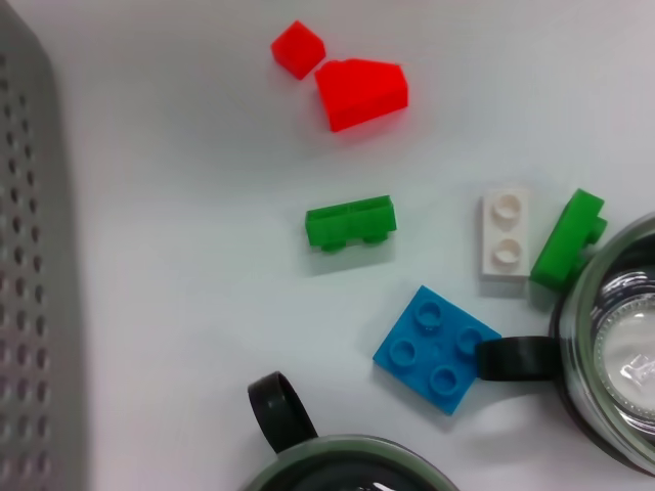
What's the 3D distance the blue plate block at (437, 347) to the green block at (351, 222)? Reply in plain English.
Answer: Estimated: 5.2 cm.
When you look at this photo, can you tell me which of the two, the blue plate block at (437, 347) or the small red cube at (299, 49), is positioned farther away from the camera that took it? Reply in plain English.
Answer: The small red cube is farther.
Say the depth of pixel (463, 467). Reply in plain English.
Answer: The camera is 20.5 cm from pixel (463, 467).
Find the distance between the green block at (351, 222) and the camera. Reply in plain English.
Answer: Approximately 21.9 cm.
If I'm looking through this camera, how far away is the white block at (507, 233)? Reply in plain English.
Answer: Depth: 21.8 cm.
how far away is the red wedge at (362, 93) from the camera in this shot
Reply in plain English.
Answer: I'd estimate 23.3 cm.
